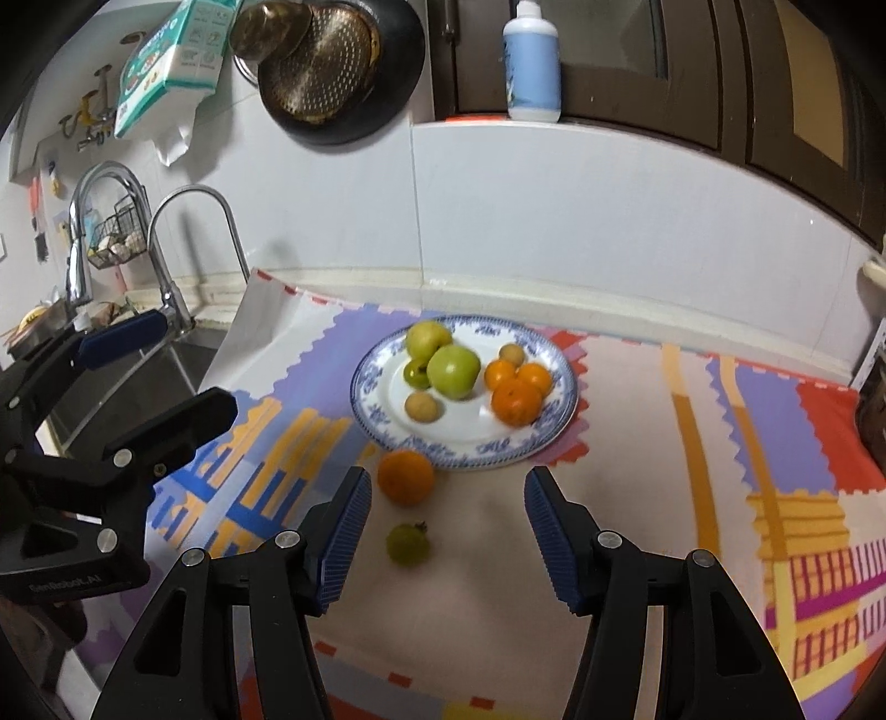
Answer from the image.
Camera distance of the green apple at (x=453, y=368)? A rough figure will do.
12in
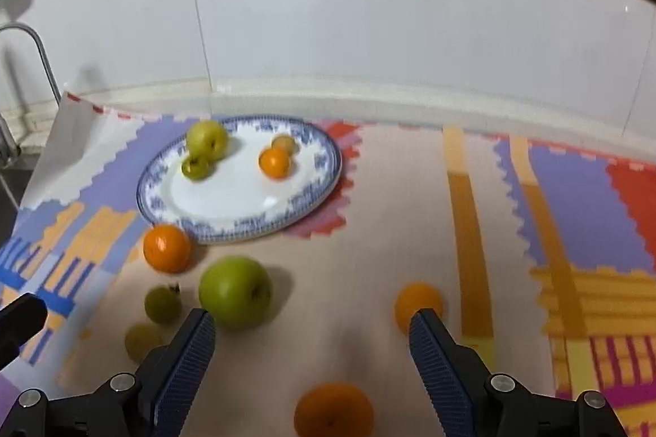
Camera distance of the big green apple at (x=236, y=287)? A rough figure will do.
8in
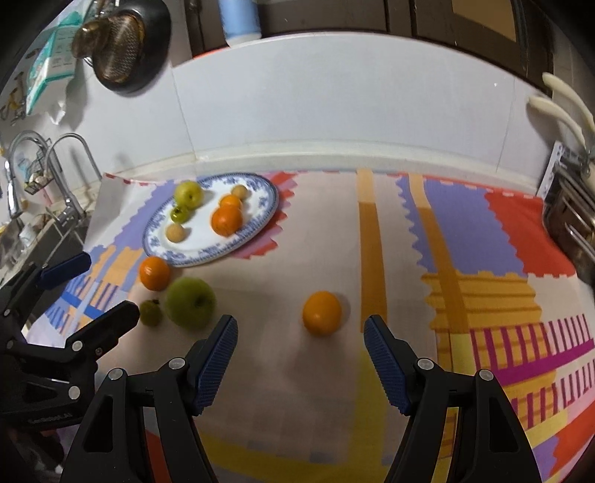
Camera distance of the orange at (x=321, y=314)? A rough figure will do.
7in
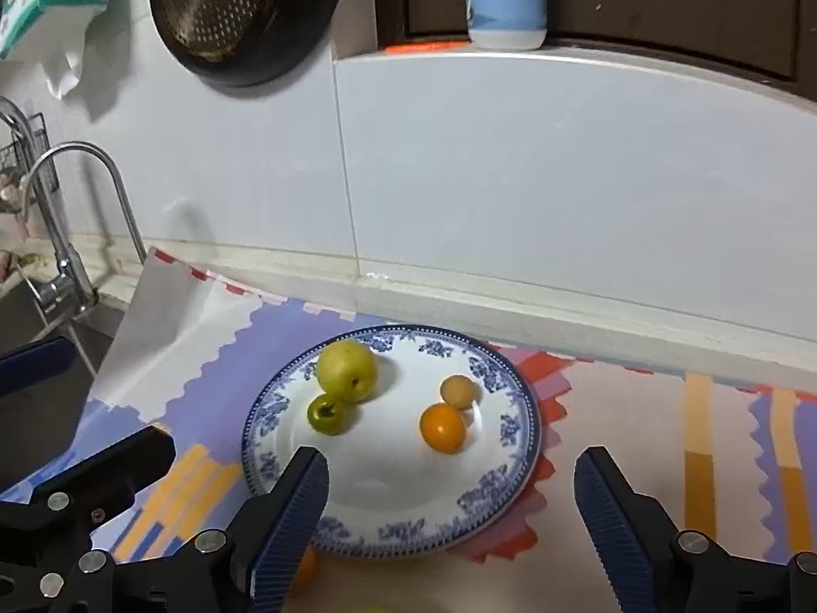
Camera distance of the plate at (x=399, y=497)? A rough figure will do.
11in
